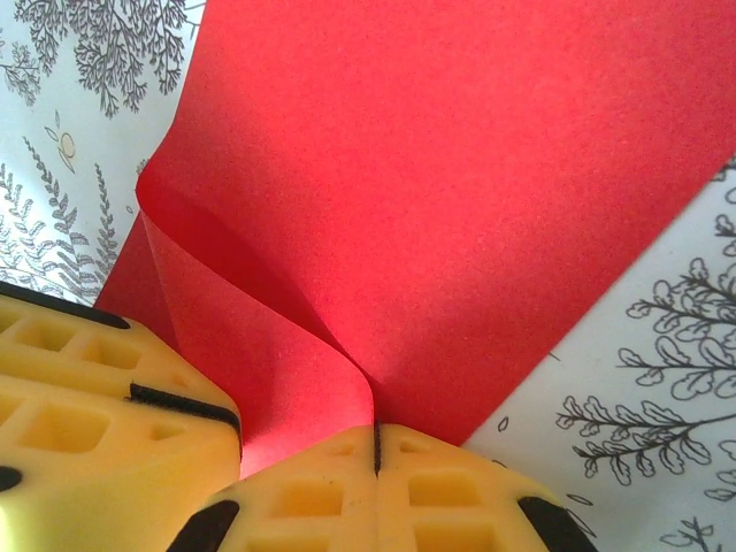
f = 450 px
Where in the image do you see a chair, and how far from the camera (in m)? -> No chair visible.
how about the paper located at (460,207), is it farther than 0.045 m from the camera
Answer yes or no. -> Yes.
